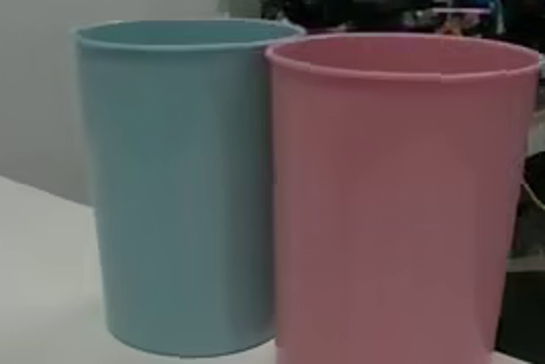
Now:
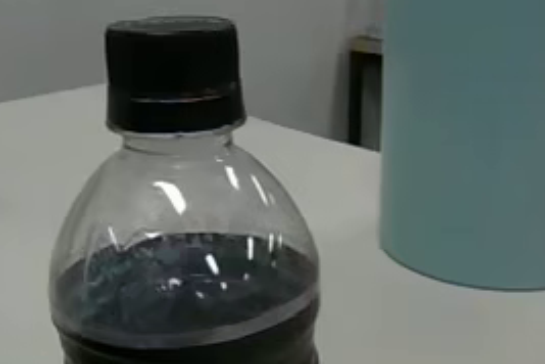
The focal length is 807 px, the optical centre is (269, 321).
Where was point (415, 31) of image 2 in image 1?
[103, 160]
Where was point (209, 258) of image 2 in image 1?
out of view
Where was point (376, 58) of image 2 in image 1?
hidden
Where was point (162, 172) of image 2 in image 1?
out of view
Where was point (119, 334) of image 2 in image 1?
out of view
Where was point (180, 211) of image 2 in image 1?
out of view
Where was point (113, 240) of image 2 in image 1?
out of view
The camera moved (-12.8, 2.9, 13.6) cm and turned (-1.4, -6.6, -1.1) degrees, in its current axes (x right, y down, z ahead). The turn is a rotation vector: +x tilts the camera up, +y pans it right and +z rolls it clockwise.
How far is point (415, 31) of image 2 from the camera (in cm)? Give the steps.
Same point in image 1: (103, 160)
Lens distortion: small
With the camera's turn undone = (103, 160) rotated by (1.4, 6.6, 1.1) degrees = (201, 140)
Disparity in x = 201 − 415 = -214 px
Pixels from centre = 201 − 269 = -68 px
Depth = (focal length × move right − pixels from centre × move ahead) ÷ disparity = (807 × (-12.8) − (-68) × 13.6) ÷ (-214) = (-10329.6 − (-924.8)) ÷ (-214) = -9404.8 ÷ (-214) = 43.9 cm
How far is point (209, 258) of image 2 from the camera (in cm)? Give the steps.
Same point in image 1: out of view, so can't triangulate
Estimated depth ≈ 17.9 cm
